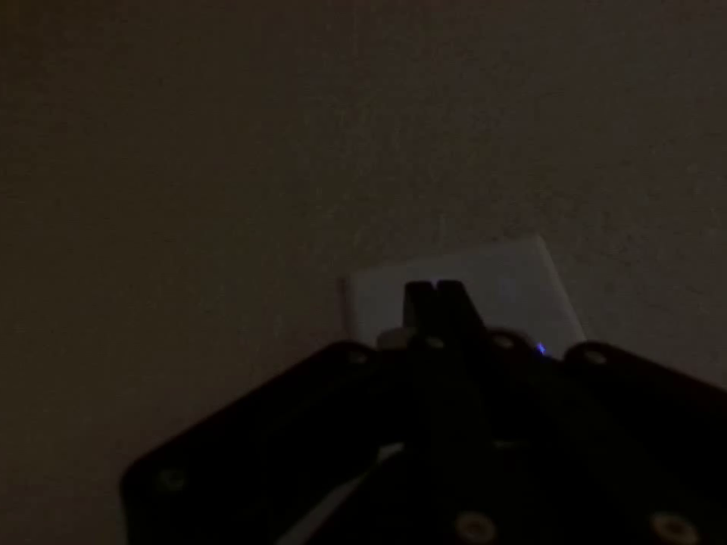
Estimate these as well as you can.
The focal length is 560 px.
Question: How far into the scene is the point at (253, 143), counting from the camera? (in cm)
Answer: 27.0 centimetres from the camera.

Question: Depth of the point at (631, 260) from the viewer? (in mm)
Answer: It's about 208 millimetres away.

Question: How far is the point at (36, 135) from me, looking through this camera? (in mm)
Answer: Maybe 304 millimetres.

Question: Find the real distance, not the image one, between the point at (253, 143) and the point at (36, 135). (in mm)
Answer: The distance is about 134 millimetres.

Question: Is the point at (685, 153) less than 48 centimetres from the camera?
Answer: yes

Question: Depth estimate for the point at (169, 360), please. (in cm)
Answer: It's about 22.1 centimetres away.

